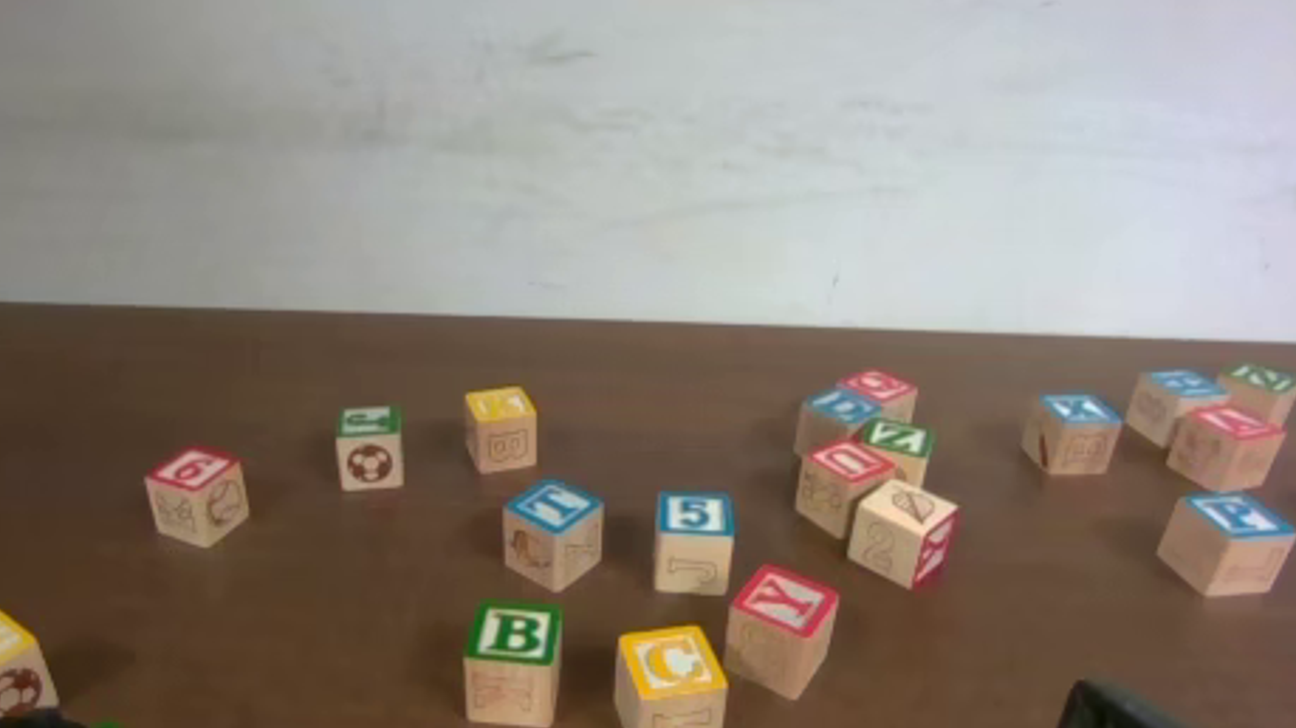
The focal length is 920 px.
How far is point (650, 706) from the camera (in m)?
0.294
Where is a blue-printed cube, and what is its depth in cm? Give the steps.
Location: (1229, 540)
Edges: (1198, 592), (1250, 498)
Size in the image = sqrt((1250 - 1198)^2 + (592 - 498)^2) = 107 px
True size ≈ 4.5 cm
Depth = focal length * true size / size in the image = 920 * 4.5 / 107 = 38.7 cm
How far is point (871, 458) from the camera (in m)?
0.417
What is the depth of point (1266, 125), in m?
0.533
